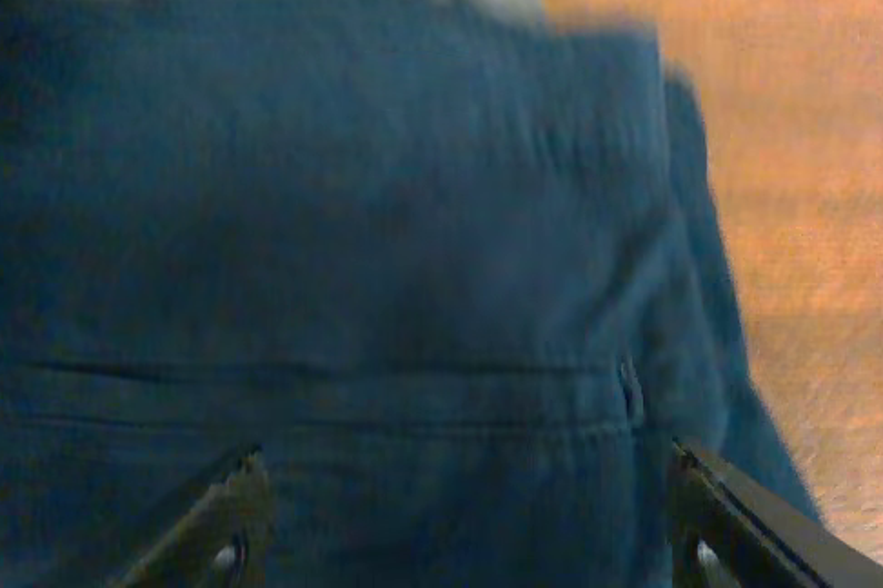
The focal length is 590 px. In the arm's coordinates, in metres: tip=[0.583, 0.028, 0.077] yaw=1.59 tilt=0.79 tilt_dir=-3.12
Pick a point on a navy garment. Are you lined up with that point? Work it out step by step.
Navy garment: pixel (300, 216)
Where the gripper would land if it went straight down: (464, 467)
Gap right in the image ≈ -0.054 m
Gap up in the image ≈ 0.075 m
Image right, in the arm's axes = (cos(yaw), sin(yaw)) = (cos(1.59), sin(1.59)) = (-0.019, 1.000)
Image up, in the arm's axes = (-sin(yaw), cos(yaw)) = (-1.000, -0.019)
Move = gap right · image right + gap up · image up = -0.054 · (-0.019, 1.000) + 0.075 · (-1.000, -0.019) = (-0.074, -0.055) m
New position = tip + move = (0.583, 0.028) + (-0.074, -0.055) = (0.509, -0.027) m
Distance to move = √((-0.074)² + (-0.055)²) = 0.092 m
Lined up (within 0.02 m)? 0.092 ≥ 0.02, so no
